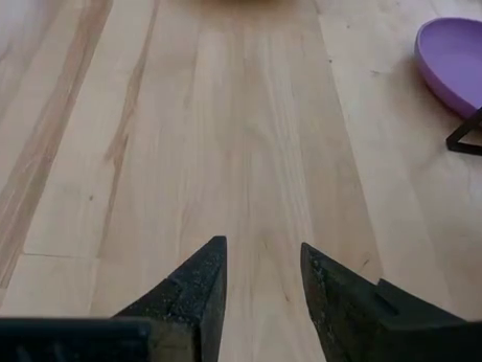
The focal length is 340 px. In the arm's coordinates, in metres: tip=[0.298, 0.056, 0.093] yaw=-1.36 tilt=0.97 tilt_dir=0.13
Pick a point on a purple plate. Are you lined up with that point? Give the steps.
Purple plate: pixel (472, 55)
Spot straight below the gripper: (223, 327)
Offset right in the image: about 0.297 m
Offset up in the image: about 0.316 m
Image right, in the arm's axes = (cos(yaw), sin(yaw)) = (cos(-1.36), sin(-1.36)) = (0.209, -0.978)
Image up, in the arm's axes = (-sin(yaw), cos(yaw)) = (0.978, 0.209)
Move = offset right * image right + offset up * image up = 0.297 * (0.209, -0.978) + 0.316 * (0.978, 0.209) = (0.371, -0.224) m
Goal = tip + move = (0.298, 0.056) + (0.371, -0.224) = (0.669, -0.168) m
Length of the move = sqrt(0.371^2 + (-0.224)^2) = 0.433 m
Lined up (within 0.02 m)? 0.433 >= 0.02, so no
